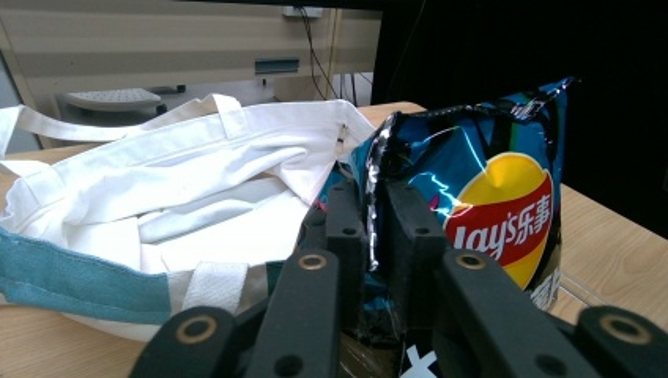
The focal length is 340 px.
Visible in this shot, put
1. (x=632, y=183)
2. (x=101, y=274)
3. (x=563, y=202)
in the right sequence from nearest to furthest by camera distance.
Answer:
(x=101, y=274) → (x=563, y=202) → (x=632, y=183)

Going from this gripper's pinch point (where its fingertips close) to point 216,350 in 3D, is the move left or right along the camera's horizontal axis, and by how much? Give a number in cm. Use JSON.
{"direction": "left", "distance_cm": 2.7}

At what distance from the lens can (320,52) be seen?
1579mm

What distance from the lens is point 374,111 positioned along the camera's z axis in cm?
65.0

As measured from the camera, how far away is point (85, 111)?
159.3cm

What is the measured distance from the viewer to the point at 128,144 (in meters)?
0.316

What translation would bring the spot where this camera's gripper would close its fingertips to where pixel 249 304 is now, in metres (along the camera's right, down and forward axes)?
(-0.053, 0.052, 0.062)

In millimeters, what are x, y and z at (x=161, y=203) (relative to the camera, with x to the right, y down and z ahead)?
(-161, 14, 318)

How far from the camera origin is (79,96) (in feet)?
5.023

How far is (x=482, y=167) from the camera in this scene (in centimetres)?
11.5

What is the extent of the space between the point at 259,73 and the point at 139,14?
1.566 ft

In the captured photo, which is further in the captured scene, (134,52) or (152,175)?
(134,52)

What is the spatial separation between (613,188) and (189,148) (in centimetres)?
124.9

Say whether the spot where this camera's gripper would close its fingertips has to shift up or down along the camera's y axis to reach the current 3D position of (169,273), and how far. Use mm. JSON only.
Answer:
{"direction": "down", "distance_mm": 32}

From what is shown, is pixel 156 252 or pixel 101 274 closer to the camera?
pixel 101 274

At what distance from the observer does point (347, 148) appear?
0.369m

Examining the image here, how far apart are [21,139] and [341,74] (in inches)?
52.31

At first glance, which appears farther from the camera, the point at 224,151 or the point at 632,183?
the point at 632,183

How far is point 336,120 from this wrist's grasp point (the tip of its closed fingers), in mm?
259

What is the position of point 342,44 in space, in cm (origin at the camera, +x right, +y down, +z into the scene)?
(3.8, -68.5, 161.6)

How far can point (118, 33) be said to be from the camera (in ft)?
3.754

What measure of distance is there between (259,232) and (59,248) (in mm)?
186

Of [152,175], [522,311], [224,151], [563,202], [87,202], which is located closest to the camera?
[522,311]

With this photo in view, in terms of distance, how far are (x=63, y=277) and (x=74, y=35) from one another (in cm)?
128.2

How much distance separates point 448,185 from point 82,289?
0.170 m

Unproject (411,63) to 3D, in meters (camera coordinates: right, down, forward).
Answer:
(0.330, -0.537, 1.457)

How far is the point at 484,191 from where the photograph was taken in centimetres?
11.6
